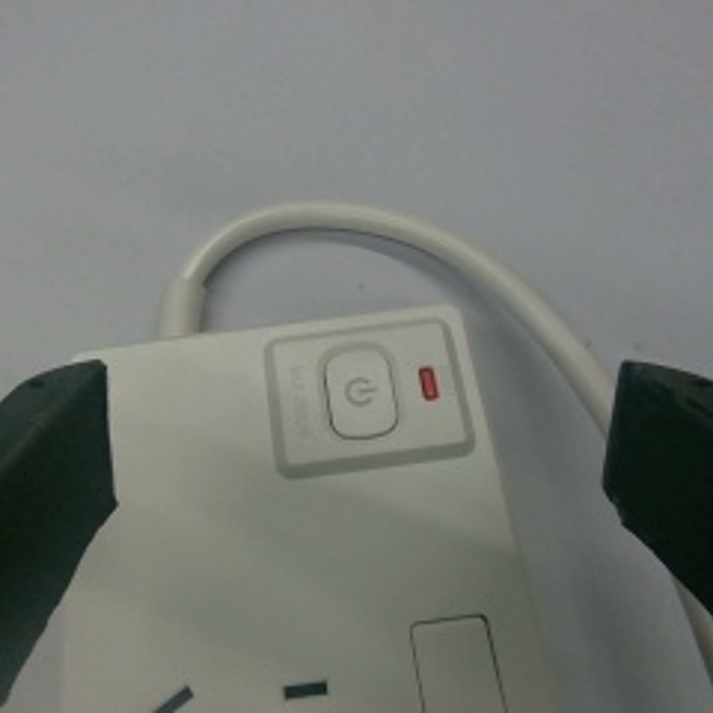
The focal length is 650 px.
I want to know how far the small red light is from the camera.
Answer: Its depth is about 127 mm.
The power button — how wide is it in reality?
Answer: 13 mm, roughly.
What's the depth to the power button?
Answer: Depth: 127 mm.
